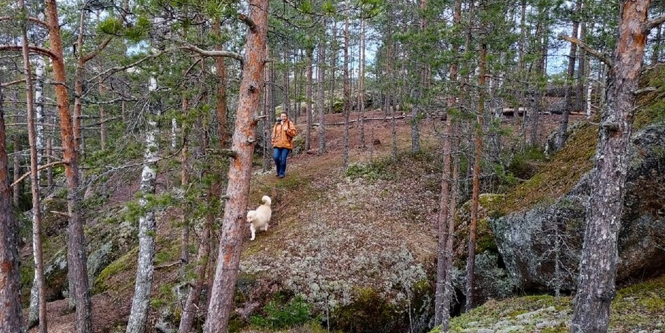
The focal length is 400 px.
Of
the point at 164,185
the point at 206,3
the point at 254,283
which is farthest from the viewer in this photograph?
the point at 254,283

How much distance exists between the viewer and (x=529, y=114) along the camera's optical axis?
61.4ft

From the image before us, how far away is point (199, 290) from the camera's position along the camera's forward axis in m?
5.90

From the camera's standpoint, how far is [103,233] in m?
12.9

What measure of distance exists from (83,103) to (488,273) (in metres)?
9.16

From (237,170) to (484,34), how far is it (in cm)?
611

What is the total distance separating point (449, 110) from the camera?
8094 mm

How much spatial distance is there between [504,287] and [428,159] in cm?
663

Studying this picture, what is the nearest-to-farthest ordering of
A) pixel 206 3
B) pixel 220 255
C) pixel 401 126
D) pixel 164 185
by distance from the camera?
pixel 206 3 < pixel 220 255 < pixel 164 185 < pixel 401 126

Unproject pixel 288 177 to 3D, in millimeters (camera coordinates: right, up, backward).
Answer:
(-1542, -394, -13949)

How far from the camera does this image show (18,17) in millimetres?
4576

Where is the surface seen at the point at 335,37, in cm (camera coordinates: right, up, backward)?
(10, 554, -1742)

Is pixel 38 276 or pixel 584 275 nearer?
pixel 584 275

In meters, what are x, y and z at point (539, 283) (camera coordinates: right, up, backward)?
(4.02, -2.29, -8.30)

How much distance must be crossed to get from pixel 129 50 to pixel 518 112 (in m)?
20.5

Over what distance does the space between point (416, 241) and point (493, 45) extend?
541 centimetres

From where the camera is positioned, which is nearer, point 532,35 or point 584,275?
point 584,275

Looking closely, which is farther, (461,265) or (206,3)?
(461,265)

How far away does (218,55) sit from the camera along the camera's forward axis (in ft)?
14.6

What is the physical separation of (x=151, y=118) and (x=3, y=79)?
8.80 meters

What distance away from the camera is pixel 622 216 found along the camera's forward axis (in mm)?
7085

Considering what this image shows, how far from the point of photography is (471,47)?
9293mm

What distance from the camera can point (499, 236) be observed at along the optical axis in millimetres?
8961
